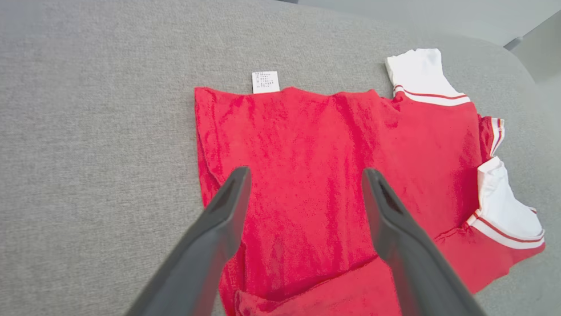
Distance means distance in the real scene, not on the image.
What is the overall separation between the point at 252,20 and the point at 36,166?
0.857ft

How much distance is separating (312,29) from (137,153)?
0.890 feet

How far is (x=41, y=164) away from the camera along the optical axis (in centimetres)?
20.5

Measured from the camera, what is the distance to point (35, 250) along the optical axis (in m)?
0.19

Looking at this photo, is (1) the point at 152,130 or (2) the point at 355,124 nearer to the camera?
(1) the point at 152,130

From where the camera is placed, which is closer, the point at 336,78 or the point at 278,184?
the point at 278,184

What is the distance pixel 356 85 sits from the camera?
0.34 m

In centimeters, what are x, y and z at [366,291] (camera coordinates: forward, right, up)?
(23.4, 7.4, -11.6)

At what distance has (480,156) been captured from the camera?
14.20 inches

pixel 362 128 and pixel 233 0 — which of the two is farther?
pixel 233 0

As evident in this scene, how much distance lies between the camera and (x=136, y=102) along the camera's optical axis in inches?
9.63

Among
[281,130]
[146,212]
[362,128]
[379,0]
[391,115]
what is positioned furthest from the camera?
[379,0]

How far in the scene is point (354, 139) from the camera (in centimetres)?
30.1

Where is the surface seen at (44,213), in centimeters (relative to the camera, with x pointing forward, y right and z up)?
(19.5, -16.2, -3.8)

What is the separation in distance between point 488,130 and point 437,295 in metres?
0.41

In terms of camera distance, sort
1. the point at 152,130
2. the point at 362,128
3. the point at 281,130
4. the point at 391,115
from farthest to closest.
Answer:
the point at 391,115 → the point at 362,128 → the point at 281,130 → the point at 152,130

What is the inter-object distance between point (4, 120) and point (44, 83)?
4.0cm

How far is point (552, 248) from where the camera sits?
15.14 inches

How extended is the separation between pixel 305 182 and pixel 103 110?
18.1cm

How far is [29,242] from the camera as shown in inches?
7.33

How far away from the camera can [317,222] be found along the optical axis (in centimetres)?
25.2

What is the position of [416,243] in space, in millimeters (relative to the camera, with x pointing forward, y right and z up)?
(72, 36, -23)

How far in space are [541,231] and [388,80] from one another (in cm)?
29.5
